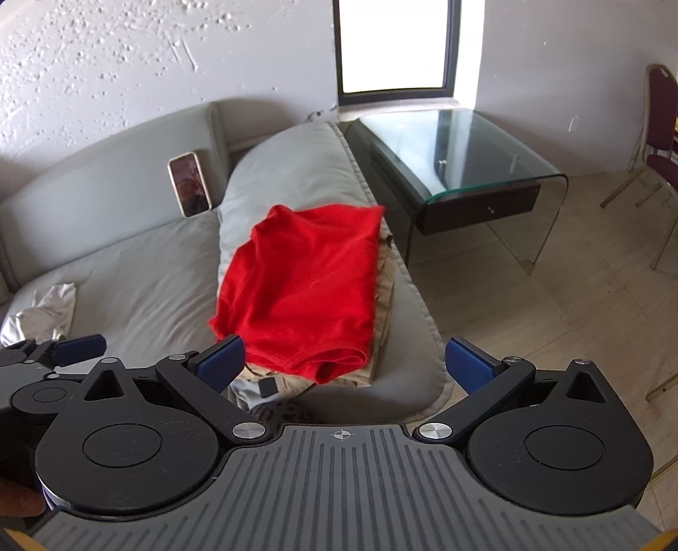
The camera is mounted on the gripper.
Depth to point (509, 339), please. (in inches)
34.8 inches
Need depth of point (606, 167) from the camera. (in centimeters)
145.8 centimeters
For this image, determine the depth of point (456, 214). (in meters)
0.744 meters
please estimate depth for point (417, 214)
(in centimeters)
72.1 centimeters
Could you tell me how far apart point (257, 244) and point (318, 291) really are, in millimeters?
122 millimeters
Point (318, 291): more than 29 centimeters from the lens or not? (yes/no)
yes
